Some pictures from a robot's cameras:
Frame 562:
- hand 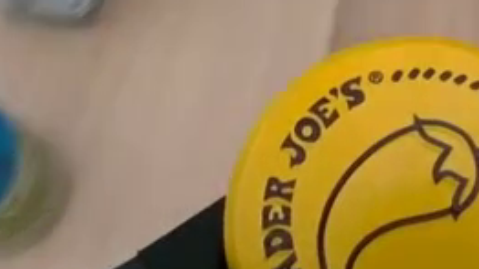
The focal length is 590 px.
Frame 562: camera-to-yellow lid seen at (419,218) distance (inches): 3
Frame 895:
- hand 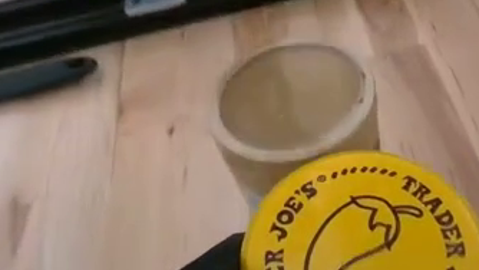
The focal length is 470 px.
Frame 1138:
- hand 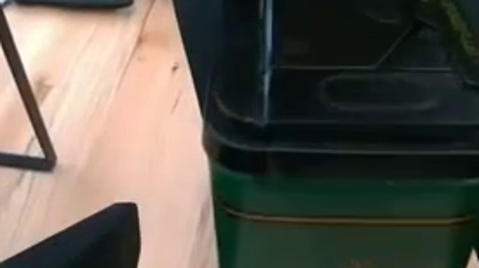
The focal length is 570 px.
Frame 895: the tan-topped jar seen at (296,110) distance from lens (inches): 6
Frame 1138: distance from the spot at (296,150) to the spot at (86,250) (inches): 2
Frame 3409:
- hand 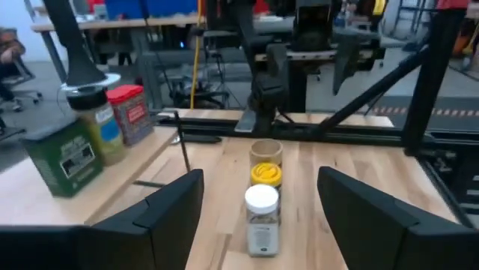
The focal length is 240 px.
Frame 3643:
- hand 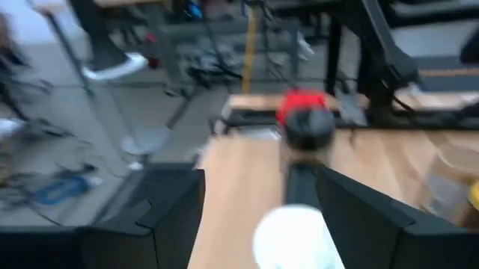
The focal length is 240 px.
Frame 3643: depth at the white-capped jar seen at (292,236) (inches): 5
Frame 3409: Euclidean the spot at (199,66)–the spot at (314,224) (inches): 93
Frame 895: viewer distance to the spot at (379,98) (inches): 12
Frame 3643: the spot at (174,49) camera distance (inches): 98
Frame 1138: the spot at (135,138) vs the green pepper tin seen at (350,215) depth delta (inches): 14
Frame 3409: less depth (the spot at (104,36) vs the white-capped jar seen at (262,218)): white-capped jar seen at (262,218)
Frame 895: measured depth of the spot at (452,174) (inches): 10
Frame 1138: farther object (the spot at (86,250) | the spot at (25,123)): spot at (25,123)
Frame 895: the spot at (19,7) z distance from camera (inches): 18
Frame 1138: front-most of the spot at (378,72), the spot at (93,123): spot at (378,72)
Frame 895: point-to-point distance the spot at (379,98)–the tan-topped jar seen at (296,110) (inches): 6
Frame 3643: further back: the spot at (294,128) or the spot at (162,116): spot at (162,116)
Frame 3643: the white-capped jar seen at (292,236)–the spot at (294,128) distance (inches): 4
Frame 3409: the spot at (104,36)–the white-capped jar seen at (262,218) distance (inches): 149
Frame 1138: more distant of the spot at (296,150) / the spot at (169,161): spot at (169,161)
